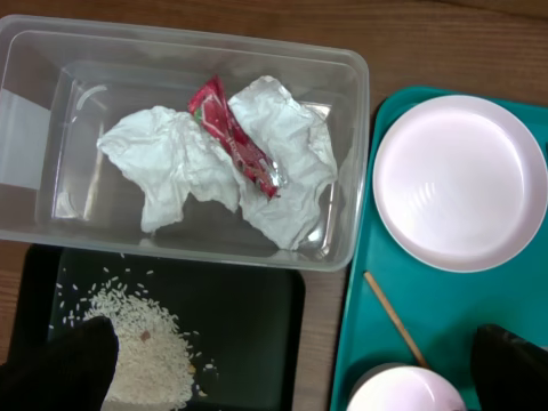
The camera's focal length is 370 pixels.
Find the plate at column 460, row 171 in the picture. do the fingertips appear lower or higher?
lower
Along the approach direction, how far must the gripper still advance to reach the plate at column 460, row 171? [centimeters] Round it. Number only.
31
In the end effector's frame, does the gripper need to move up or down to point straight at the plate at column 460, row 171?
down
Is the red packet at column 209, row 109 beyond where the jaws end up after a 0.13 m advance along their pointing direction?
yes
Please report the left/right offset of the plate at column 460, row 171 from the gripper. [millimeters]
182 right
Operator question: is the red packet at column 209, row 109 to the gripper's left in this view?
yes
